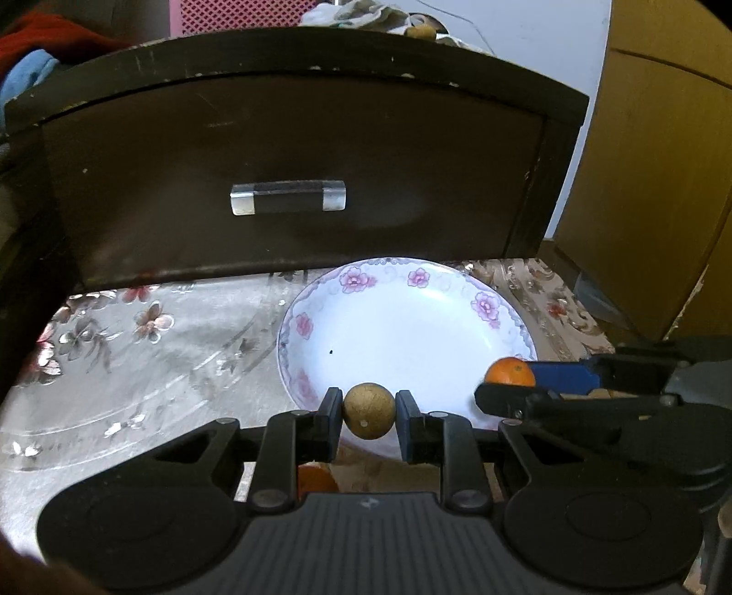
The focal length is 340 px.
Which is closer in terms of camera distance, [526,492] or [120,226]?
[526,492]

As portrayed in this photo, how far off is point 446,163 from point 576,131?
0.149 m

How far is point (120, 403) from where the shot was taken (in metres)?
0.197

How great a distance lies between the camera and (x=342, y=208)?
26.3 centimetres

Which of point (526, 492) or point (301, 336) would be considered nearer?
point (526, 492)

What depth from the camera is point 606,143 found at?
599 mm

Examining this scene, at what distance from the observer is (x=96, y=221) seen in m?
0.223

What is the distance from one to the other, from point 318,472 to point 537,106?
13.05 inches

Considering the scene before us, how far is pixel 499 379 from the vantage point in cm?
17.0

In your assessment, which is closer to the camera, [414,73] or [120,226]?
[414,73]

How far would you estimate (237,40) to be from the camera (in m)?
0.164

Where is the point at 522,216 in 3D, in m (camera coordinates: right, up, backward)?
(0.160, 0.104, -0.316)

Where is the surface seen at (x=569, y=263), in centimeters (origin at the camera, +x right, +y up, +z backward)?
(54.9, 14.4, -80.2)

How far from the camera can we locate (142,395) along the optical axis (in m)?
0.206

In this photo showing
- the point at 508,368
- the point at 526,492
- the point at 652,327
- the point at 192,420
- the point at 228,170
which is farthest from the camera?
the point at 652,327

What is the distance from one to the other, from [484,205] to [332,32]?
208 mm

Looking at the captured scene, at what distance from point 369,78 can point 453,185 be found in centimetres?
12.2

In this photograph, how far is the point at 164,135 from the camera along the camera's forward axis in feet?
0.651

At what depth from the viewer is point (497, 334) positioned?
25.6cm

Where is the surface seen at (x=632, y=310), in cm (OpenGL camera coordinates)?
(60.1, 1.3, -60.0)

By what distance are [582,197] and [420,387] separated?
80.1 centimetres

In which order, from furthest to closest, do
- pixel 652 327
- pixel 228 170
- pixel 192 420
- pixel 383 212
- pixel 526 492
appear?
1. pixel 652 327
2. pixel 383 212
3. pixel 228 170
4. pixel 192 420
5. pixel 526 492

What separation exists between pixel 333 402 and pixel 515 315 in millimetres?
181
